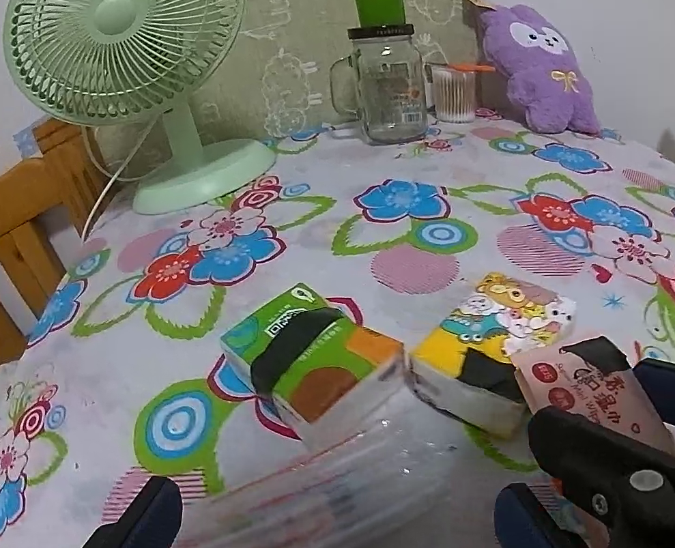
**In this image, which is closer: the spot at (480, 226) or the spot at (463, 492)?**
spot at (463, 492)

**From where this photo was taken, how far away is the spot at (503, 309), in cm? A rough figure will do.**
18

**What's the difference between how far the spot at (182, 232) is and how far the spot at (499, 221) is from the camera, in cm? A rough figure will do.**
7

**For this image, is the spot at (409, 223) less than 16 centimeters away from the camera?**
No

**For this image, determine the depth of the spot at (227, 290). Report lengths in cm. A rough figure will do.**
27

